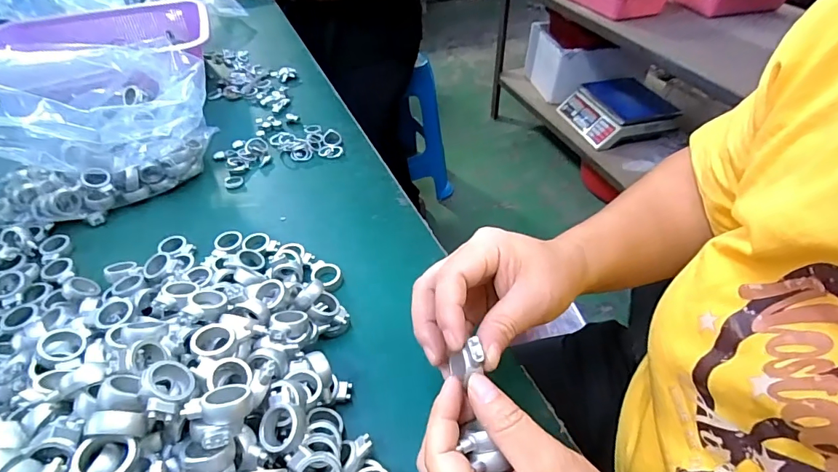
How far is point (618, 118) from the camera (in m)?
1.37
